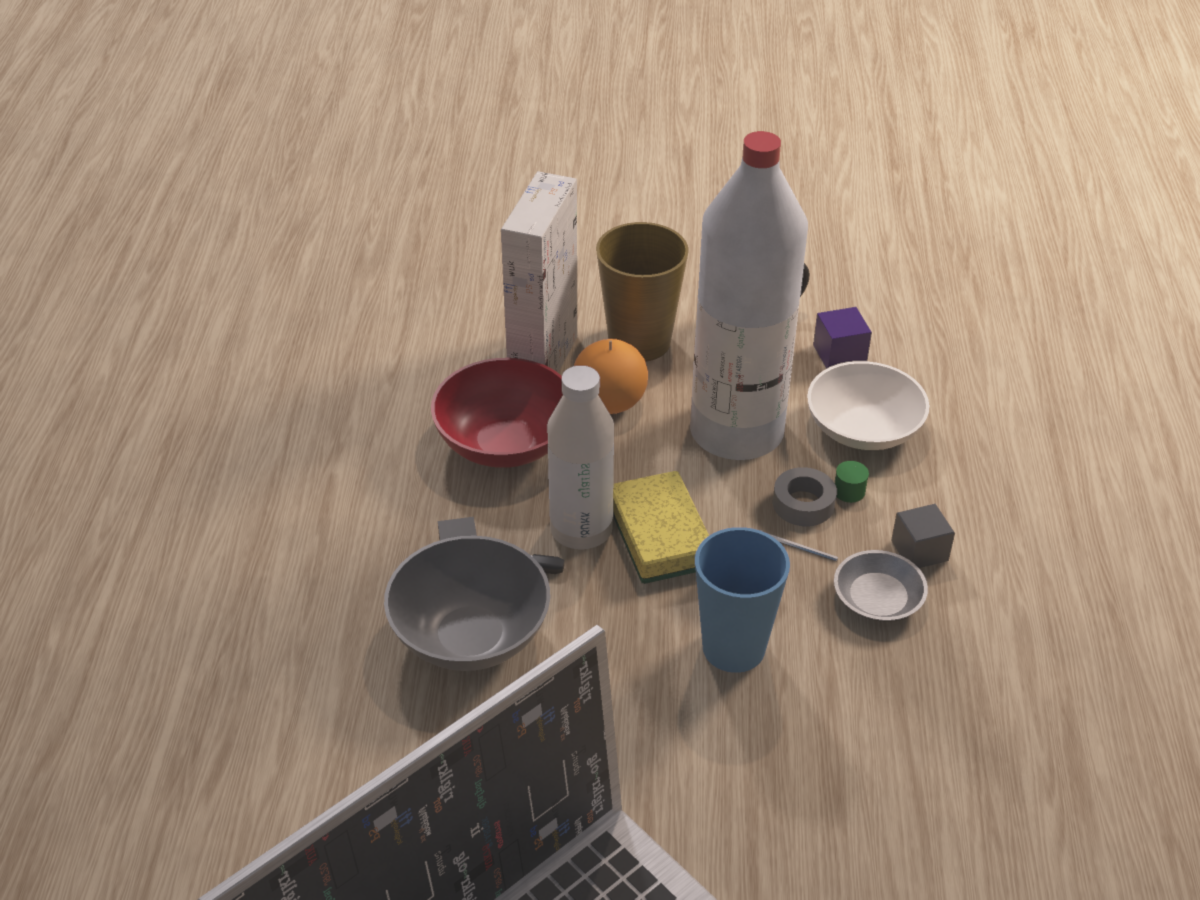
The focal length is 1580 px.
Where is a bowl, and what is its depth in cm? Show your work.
Location: (880, 585)
Endpoints: (836, 570), (924, 599)
Size in pixels = √((924 − 836)² + (599 − 570)²) = 93 px
True size ≈ 7.6 cm
Distance from the camera = focal length × true size / size in pixels = 1580 × 7.6 / 93 = 129.1 cm
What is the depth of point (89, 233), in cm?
169.1
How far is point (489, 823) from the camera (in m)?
1.048
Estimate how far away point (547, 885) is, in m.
1.109
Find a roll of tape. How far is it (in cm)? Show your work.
Location: (801, 508)
Endpoints: (774, 492), (834, 501)
Size in pixels = √((834 − 774)² + (501 − 492)²) = 61 px
True size ≈ 5.3 cm
Distance from the camera = focal length × true size / size in pixels = 1580 × 5.3 / 61 = 137.3 cm
